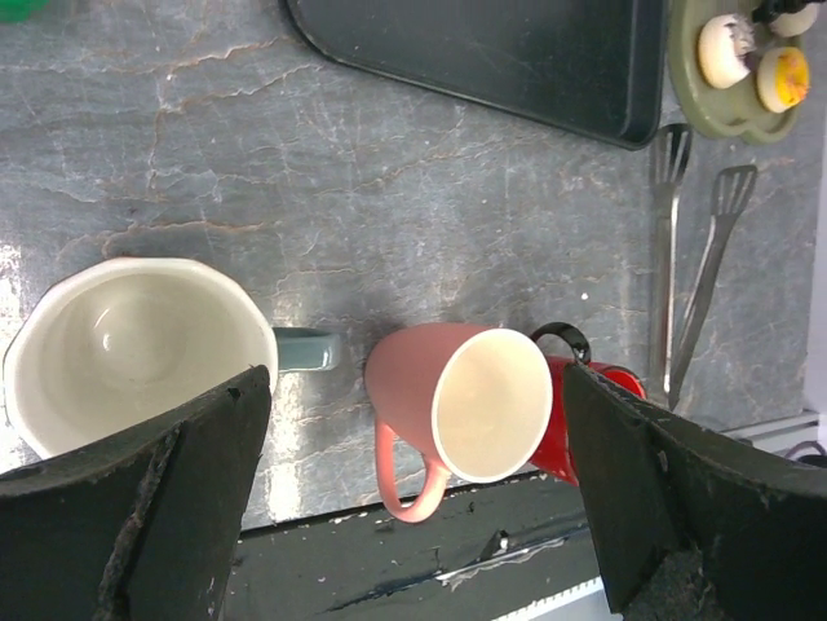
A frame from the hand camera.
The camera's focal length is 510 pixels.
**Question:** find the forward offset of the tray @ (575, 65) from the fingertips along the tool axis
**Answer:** 35.1 cm

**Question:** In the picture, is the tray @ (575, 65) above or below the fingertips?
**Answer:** above

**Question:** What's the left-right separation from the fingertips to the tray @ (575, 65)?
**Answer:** 13.4 cm right

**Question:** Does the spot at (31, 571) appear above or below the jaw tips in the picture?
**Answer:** below

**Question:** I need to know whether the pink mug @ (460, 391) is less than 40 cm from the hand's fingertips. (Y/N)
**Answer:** Y

